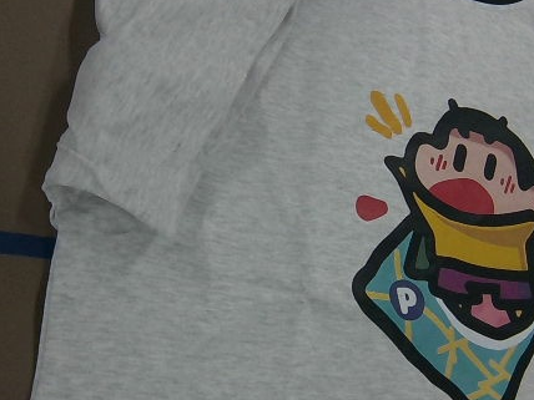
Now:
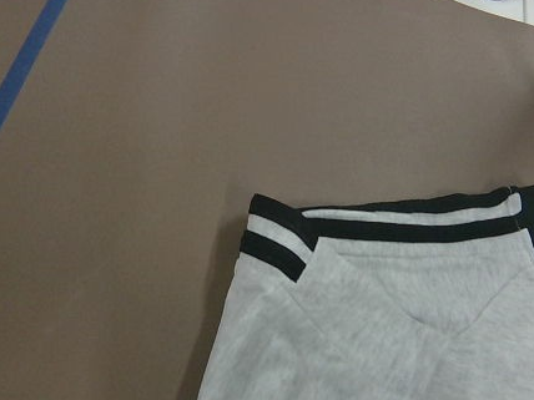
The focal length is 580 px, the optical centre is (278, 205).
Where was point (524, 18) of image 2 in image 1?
out of view
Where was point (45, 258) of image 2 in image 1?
out of view
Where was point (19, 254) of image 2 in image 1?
out of view
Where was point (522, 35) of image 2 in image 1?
out of view
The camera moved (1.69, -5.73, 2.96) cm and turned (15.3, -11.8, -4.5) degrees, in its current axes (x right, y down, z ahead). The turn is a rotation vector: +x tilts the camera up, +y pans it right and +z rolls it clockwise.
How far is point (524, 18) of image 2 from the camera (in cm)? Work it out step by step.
Same point in image 1: out of view, so can't triangulate
Depth by eye ≈ 64.5 cm
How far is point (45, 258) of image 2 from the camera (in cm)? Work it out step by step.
Same point in image 1: out of view, so can't triangulate
Depth by eye ≈ 28.5 cm
